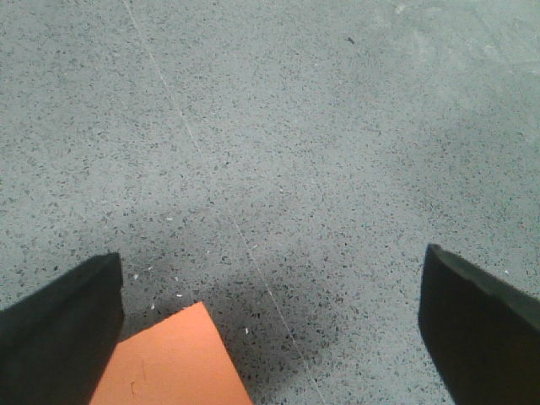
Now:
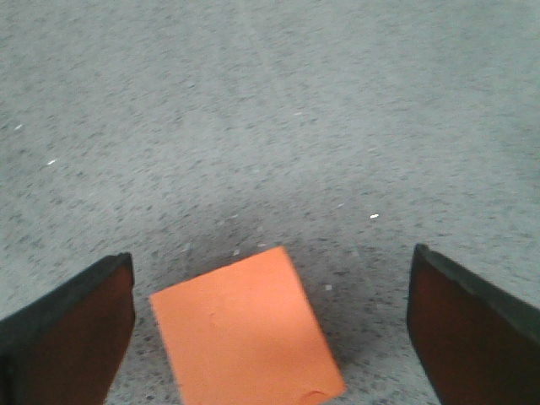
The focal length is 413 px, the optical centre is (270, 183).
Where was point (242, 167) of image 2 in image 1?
[156, 216]
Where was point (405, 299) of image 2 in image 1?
[317, 331]
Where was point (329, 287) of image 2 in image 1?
[247, 330]
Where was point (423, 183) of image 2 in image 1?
[327, 219]
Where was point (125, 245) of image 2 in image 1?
hidden
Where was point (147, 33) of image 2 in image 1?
[45, 77]
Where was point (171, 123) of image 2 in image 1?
[77, 174]
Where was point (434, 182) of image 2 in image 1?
[336, 217]
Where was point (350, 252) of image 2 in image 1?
[265, 292]
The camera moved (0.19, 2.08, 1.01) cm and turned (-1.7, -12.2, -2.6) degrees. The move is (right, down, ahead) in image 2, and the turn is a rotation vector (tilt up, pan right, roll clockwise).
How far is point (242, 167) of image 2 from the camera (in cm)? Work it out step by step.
In image 1: (156, 216)
Lens distortion: small
Corrected for the turn = (156, 216) rotated by (1.7, 12.2, 2.6) degrees = (246, 200)
Shift in y = 200 - 167 = 33 px
Pixels from centre = 200 - 183 = 17 px
Depth = (focal length * move down - pixels from centre * move ahead) / shift = (413 * 2.08 - 17 * 1.01) / 33 = (859.04 - 17.17) / 33 = 841.87 / 33 = 25.5 cm
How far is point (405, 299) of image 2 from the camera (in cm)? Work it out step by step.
In image 1: (317, 331)
Lens distortion: small
Corrected for the turn = (317, 331) rotated by (1.7, 12.2, 2.6) degrees = (402, 328)
Shift in y = 328 - 299 = 29 px
Pixels from centre = 328 - 183 = 145 px
Depth = (focal length * move down - pixels from centre * move ahead) / shift = (413 * 2.08 - 145 * 1.01) / 29 = (859.04 - 146.45) / 29 = 712.59 / 29 = 24.6 cm
